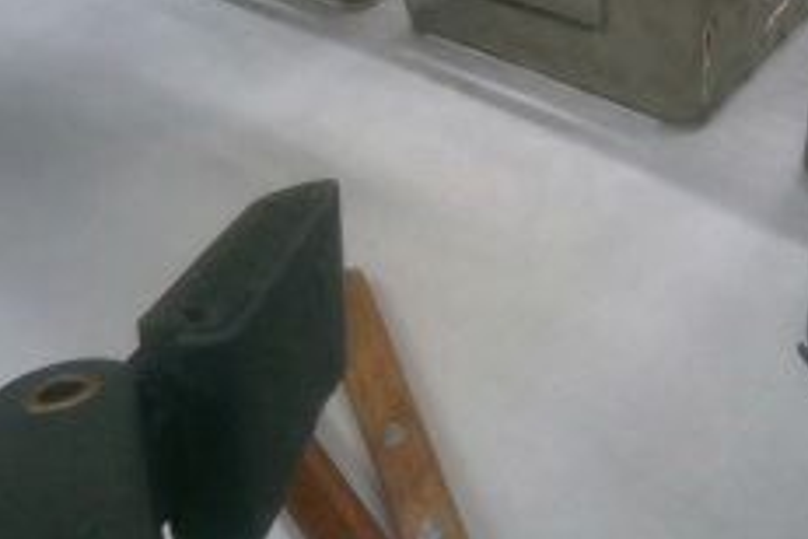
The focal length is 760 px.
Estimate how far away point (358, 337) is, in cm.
20.6
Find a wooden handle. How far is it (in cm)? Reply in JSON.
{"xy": [424, 516], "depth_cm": 16.5}
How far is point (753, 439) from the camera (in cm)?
18.1
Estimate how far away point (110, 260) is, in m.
0.262
